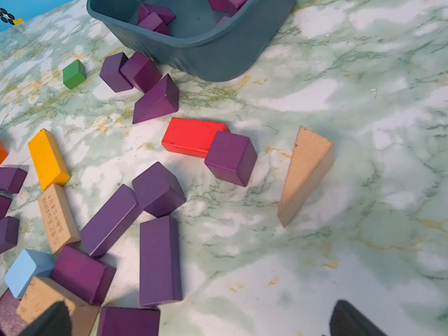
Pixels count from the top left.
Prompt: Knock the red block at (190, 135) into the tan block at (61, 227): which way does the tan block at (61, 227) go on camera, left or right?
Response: left

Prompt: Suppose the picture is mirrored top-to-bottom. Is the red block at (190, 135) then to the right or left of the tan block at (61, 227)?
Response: right

